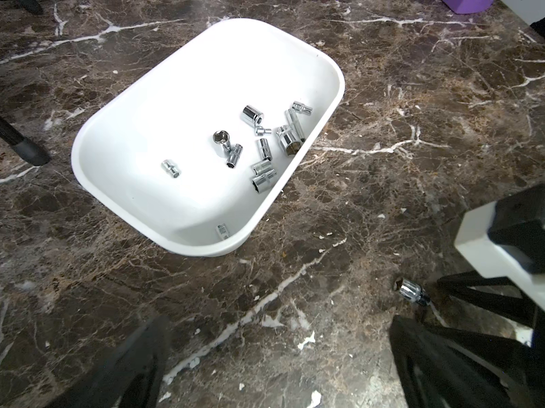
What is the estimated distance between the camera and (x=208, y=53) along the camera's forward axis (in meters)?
0.257

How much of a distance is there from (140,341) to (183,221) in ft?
0.529

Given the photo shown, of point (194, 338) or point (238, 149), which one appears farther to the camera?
point (238, 149)

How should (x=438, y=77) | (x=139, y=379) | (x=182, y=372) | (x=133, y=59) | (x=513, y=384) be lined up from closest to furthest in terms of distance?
(x=139, y=379) → (x=513, y=384) → (x=182, y=372) → (x=133, y=59) → (x=438, y=77)

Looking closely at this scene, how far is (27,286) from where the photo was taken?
0.208 m

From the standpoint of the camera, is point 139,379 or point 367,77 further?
point 367,77

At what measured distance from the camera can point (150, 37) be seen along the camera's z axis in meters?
0.340

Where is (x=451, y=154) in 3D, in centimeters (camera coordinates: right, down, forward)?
(23.7, -6.1, 29.0)

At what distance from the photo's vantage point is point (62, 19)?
341 mm

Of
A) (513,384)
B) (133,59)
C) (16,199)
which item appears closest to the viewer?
(513,384)

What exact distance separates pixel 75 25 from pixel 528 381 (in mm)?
575

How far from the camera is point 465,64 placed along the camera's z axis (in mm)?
364

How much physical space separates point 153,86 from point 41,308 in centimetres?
20.4

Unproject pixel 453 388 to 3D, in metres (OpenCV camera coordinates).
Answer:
(0.050, 0.048, 0.063)

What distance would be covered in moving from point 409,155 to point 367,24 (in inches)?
10.18

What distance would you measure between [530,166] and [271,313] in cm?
38.2

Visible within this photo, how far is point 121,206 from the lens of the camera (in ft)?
0.574

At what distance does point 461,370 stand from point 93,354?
24.2cm

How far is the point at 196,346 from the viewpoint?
197mm

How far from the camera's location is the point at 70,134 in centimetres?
26.9

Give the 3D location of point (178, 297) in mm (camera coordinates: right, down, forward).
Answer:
(-82, 78, 210)

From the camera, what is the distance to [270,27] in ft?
0.840

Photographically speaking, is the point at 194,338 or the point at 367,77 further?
the point at 367,77
